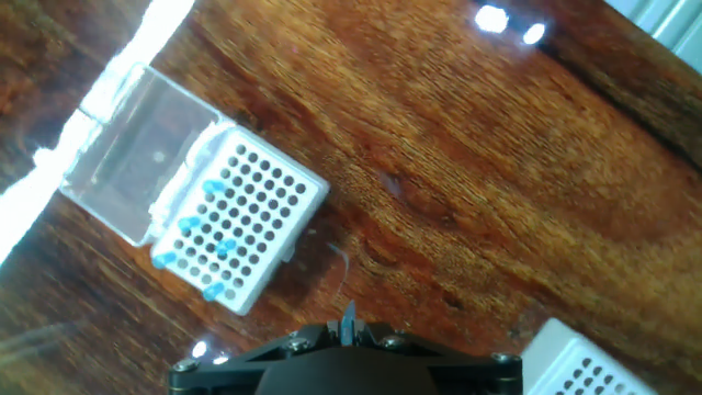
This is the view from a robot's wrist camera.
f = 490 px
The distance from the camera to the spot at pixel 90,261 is 0.43 m.
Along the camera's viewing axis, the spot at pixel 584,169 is 0.41 m out.
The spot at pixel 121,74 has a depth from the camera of 0.42 m.
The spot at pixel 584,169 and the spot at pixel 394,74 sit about 0.18 m from each other.
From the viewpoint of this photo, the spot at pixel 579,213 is 0.42 m away.
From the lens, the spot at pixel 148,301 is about 0.43 m away.
